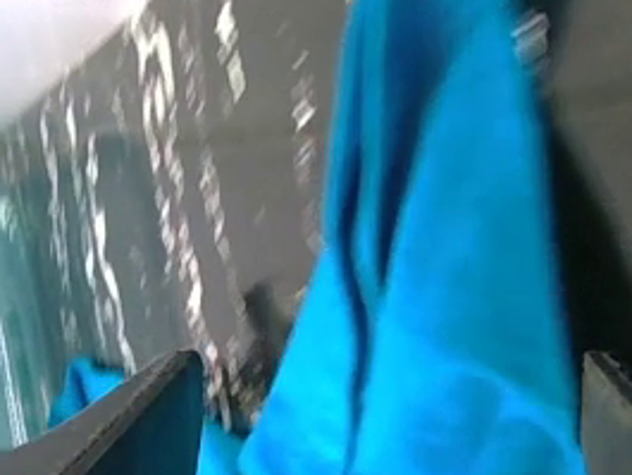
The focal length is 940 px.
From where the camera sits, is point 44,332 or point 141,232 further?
point 44,332

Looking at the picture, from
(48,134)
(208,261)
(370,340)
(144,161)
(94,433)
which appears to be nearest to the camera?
(94,433)

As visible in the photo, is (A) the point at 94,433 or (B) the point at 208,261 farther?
(B) the point at 208,261

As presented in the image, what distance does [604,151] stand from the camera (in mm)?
139

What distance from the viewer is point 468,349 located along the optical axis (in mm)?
158

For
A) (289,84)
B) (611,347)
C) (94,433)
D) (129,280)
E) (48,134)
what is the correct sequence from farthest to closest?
(48,134), (129,280), (289,84), (611,347), (94,433)

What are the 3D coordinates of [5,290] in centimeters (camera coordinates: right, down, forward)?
(-25.0, 4.3, 78.2)

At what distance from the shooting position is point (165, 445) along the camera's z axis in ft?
0.41

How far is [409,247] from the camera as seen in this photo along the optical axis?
16.9cm

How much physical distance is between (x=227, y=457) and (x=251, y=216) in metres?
0.09

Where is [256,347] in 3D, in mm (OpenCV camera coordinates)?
(-18, 34, 295)

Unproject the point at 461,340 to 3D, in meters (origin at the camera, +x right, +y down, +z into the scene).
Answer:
(0.025, 0.018, 0.159)

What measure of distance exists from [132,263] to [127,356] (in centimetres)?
6.0

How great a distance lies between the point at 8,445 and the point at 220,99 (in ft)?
2.17

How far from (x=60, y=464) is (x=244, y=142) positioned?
0.605ft

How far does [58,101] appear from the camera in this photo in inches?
20.32

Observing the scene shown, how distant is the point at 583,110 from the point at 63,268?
488 mm

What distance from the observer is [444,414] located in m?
0.17

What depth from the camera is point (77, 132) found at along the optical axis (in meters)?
0.48

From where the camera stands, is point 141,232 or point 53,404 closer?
point 141,232

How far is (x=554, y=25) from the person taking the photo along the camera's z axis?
5.70 inches

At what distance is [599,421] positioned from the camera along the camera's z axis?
13.1cm

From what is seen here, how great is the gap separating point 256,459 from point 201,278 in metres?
0.09
